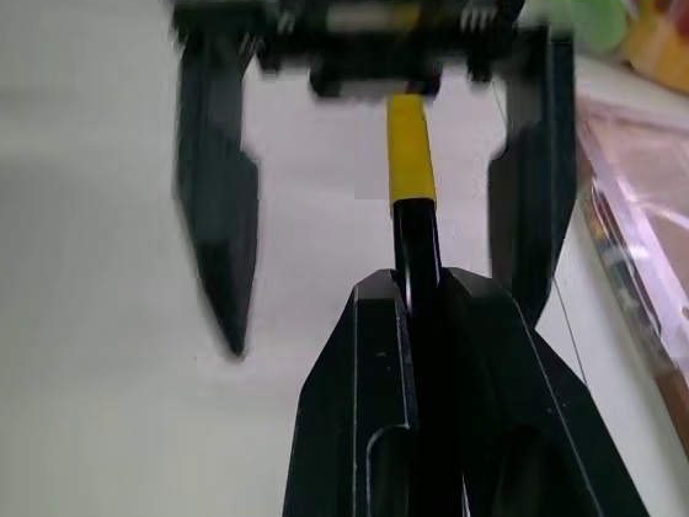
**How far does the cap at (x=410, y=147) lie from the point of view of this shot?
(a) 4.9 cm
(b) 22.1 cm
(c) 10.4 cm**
(c) 10.4 cm

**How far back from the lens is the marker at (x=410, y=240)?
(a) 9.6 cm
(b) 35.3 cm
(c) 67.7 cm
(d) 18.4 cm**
(a) 9.6 cm

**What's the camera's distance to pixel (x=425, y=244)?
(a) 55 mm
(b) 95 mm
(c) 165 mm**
(b) 95 mm

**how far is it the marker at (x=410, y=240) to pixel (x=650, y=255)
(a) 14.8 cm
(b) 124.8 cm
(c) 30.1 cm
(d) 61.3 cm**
(c) 30.1 cm

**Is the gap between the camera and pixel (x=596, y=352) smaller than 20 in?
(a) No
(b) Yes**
(b) Yes

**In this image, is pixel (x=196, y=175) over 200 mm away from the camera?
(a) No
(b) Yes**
(a) No

